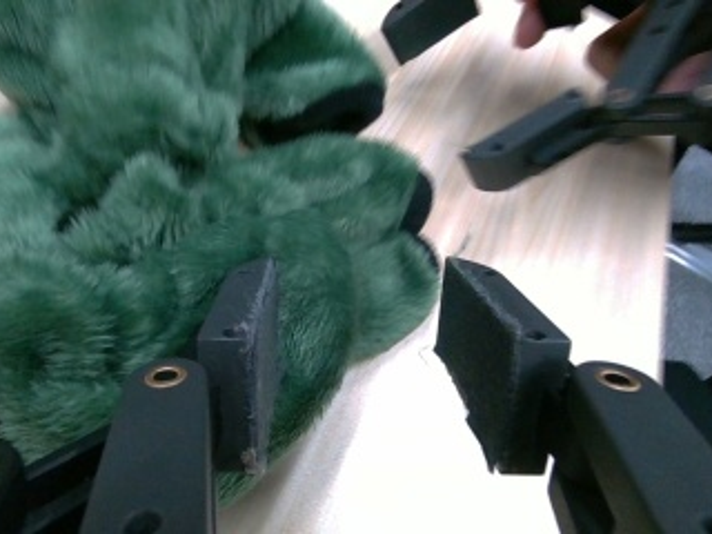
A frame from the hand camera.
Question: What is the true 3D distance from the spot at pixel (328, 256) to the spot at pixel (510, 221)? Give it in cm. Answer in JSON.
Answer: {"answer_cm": 11.8}

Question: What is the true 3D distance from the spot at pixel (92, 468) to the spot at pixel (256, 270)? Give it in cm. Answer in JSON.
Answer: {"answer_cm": 4.3}

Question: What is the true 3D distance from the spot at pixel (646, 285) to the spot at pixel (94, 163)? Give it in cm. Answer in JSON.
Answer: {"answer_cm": 21.6}

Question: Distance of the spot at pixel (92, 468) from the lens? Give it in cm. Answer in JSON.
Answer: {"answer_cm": 6.2}

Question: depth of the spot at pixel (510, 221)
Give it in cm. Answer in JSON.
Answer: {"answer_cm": 21.1}

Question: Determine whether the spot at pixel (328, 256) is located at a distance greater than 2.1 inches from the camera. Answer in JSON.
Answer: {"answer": true}

